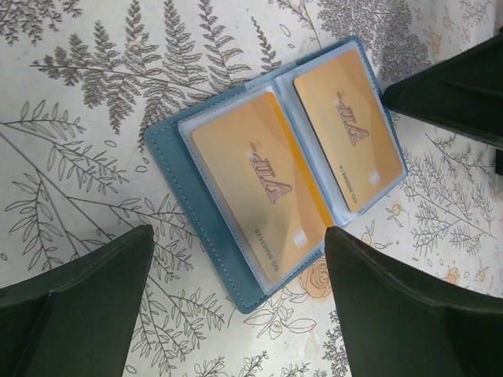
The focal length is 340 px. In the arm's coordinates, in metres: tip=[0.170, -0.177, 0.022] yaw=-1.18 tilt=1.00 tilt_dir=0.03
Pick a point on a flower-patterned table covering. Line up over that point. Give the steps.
Flower-patterned table covering: at (47, 78)
Going straight down, the gripper lands at: (223, 231)
Gap right in the image ≈ -0.076 m
Gap up in the image ≈ 0.063 m
Image right, in the arm's axes = (cos(yaw), sin(yaw)) = (cos(-1.18), sin(-1.18)) = (0.381, -0.925)
Image up, in the arm's axes = (-sin(yaw), cos(yaw)) = (0.925, 0.381)
Move = gap right · image right + gap up · image up = -0.076 · (0.381, -0.925) + 0.063 · (0.925, 0.381) = (0.029, 0.094) m
Target = tip + move = (0.170, -0.177) + (0.029, 0.094) = (0.199, -0.083) m
Length of the move = √(0.029² + 0.094²) = 0.098 m
Lined up before moving (within 0.02 m)? 0.098 ≥ 0.02, so no
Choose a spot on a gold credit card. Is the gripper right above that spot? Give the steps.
Gold credit card: at (334, 88)
Going straight down, the gripper lands at: (223, 231)
Gap right in the image ≈ 0.069 m
Gap up in the image ≈ 0.081 m
Image right, in the arm's axes = (cos(yaw), sin(yaw)) = (cos(-1.18), sin(-1.18)) = (0.381, -0.925)
Image up, in the arm's axes = (-sin(yaw), cos(yaw)) = (0.925, 0.381)
Move = gap right · image right + gap up · image up = 0.069 · (0.381, -0.925) + 0.081 · (0.925, 0.381) = (0.101, -0.033) m
Target = tip + move = (0.170, -0.177) + (0.101, -0.033) = (0.271, -0.210) m
Length of the move = √(0.101² + (-0.033)²) = 0.106 m
Lined up (within 0.02 m)? 0.106 ≥ 0.02, so no
